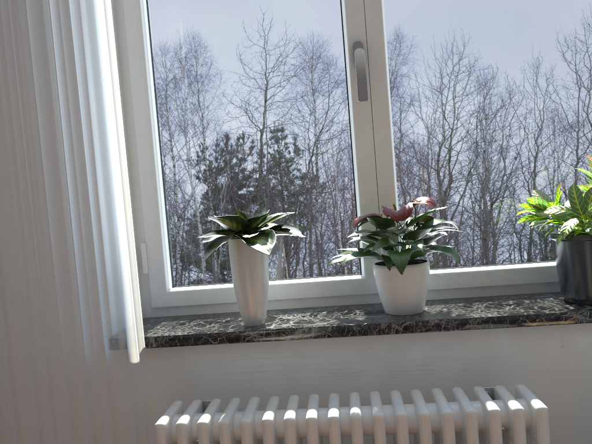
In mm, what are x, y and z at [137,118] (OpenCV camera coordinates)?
(-487, -345, 1575)

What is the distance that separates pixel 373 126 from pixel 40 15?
928 mm

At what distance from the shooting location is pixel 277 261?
1.60 m

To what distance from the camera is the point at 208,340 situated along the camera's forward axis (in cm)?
134

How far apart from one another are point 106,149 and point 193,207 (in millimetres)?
372

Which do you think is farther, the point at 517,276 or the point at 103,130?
the point at 517,276

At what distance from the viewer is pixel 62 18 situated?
1.28 meters

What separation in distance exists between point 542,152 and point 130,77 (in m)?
1.26

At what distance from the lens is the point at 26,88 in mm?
1293

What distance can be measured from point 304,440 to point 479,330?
1.78 feet

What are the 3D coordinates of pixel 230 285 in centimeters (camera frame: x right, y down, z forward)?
(-20, 17, 159)

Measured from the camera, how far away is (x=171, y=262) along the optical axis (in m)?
1.63

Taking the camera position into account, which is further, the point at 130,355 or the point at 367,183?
the point at 367,183

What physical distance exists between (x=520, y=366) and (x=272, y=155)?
91 cm

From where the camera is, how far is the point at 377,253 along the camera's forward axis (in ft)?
4.54

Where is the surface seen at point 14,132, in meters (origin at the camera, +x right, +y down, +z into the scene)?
(-0.71, -0.25, 1.29)

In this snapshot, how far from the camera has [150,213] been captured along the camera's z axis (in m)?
1.59

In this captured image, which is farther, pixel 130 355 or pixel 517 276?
pixel 517 276

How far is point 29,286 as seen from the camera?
51.7 inches

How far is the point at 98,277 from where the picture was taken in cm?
130

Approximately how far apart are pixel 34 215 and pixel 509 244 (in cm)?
132
